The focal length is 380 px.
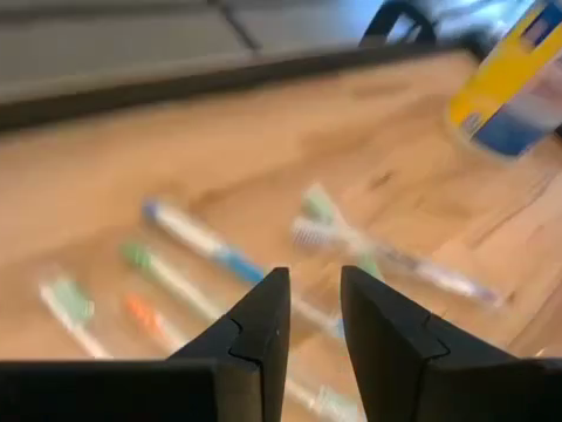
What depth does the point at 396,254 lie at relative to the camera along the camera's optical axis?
323mm

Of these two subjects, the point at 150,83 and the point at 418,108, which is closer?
the point at 150,83

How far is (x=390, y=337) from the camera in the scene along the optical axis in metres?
0.069

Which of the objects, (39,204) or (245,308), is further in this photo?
(39,204)

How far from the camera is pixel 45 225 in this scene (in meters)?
0.245

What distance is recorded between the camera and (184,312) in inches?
9.55

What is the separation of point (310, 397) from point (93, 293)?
14.9 centimetres

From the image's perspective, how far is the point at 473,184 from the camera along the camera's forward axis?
417 millimetres

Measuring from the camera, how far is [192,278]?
0.257m

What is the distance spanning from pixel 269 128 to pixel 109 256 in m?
0.188

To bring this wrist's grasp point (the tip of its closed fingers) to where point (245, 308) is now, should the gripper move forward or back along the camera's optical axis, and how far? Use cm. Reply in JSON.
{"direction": "back", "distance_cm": 3.3}

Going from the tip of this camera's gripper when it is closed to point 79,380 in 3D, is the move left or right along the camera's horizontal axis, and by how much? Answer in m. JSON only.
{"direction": "left", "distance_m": 0.030}

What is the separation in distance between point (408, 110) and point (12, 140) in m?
0.397

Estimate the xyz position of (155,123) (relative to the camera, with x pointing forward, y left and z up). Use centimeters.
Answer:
(32.1, 10.6, 7.3)

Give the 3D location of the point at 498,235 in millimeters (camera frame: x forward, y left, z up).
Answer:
(382, -222, -25)

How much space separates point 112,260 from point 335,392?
167 mm

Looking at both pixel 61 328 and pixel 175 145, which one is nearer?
pixel 61 328

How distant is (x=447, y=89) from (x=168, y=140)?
1.298 feet

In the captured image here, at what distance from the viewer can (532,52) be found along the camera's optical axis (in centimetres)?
35.9

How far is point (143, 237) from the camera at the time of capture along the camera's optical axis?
26.2 centimetres

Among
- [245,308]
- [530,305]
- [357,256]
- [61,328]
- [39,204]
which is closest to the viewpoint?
[245,308]

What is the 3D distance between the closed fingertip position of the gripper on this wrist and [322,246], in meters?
0.197

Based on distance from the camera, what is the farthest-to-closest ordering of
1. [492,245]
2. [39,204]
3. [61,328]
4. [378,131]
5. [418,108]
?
[418,108] → [378,131] → [492,245] → [39,204] → [61,328]

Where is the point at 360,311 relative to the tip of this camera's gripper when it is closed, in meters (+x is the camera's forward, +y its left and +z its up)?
(-0.023, -0.007, -0.003)

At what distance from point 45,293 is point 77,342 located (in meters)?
0.036

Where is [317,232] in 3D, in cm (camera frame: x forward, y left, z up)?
(30.9, -3.0, -1.8)

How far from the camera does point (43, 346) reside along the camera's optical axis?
8.19 inches
